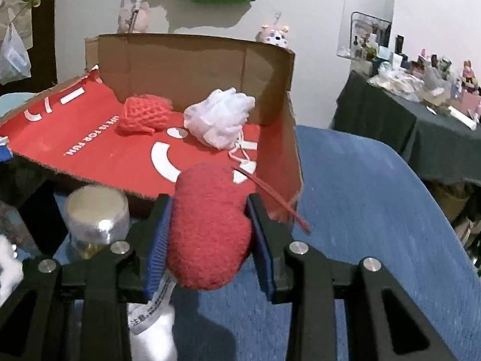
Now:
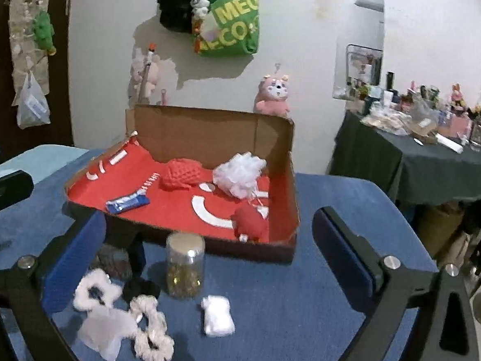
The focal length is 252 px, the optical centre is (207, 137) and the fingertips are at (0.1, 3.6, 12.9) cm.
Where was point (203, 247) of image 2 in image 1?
[126, 213]
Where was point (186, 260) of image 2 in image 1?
[98, 236]
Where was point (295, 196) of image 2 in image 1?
[295, 147]
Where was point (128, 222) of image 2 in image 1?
[49, 171]
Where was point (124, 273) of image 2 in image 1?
[29, 245]
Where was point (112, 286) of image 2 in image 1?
[15, 263]
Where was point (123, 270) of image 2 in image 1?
[26, 240]
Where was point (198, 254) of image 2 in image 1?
[119, 225]
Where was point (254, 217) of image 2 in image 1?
[232, 172]
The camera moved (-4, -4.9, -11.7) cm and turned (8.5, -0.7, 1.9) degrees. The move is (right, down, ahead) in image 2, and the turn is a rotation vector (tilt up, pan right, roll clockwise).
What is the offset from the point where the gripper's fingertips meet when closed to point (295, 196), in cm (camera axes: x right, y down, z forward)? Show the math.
Same point in image 1: (295, 147)
Lens distortion: too large to triangulate
Estimated depth ≈ 33.7 cm
Right of the camera ≈ 12.4 cm
Down from the camera ≈ 8.4 cm
Offset = (right, down, depth) - fingertips = (12.4, 8.4, 33.7) - (0.1, 3.6, 12.9) = (12.3, 4.8, 20.8) cm
Between the fingers? no
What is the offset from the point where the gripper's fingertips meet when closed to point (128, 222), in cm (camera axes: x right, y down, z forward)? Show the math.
Same point in image 1: (49, 171)
Lens distortion: too large to triangulate
Estimated depth ≈ 32.2 cm
Right of the camera ≈ -10.9 cm
Down from the camera ≈ 11.8 cm
Offset = (right, down, depth) - fingertips = (-10.9, 11.8, 32.2) - (0.1, 3.6, 12.9) = (-11.0, 8.2, 19.3) cm
Between the fingers? no
